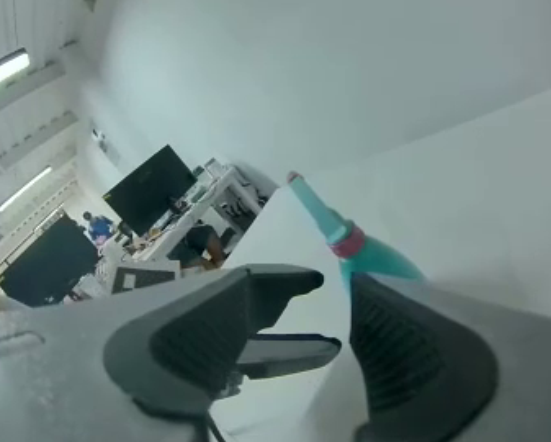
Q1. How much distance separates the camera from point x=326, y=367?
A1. Around 0.3 m.

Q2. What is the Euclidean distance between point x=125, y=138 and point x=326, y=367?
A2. Around 2.8 m.

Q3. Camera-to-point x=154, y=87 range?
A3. Around 1.7 m.

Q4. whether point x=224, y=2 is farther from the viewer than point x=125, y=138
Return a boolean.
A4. False

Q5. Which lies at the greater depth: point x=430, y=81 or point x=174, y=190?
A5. Point x=174, y=190.

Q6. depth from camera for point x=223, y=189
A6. Around 1.8 m.

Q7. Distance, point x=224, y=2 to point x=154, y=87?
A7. Around 1.1 m.

